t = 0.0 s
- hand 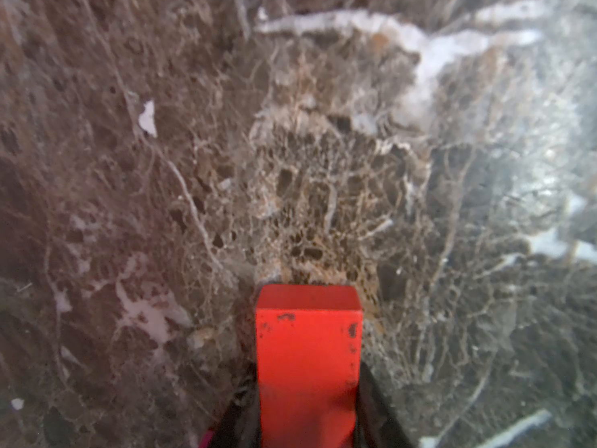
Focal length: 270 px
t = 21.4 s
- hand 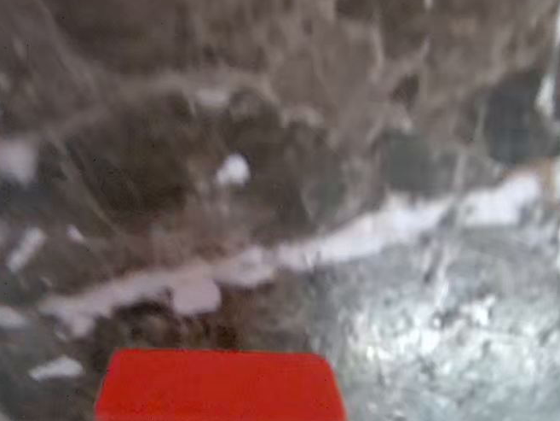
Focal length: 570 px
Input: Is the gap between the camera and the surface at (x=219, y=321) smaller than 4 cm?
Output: No
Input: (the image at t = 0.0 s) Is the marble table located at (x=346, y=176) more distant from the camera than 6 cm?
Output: Yes
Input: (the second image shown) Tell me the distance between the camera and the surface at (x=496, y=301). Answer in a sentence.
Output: The range from the camera to the surface at (x=496, y=301) is 10.0 cm.
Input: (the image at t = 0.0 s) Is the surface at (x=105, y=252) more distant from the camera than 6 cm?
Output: Yes
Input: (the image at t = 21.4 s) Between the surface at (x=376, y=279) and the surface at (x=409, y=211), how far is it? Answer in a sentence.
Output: The surface at (x=376, y=279) lies at a distance from the surface at (x=409, y=211) of about 1.2 cm.
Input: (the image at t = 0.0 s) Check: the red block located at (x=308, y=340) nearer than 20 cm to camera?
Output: Yes
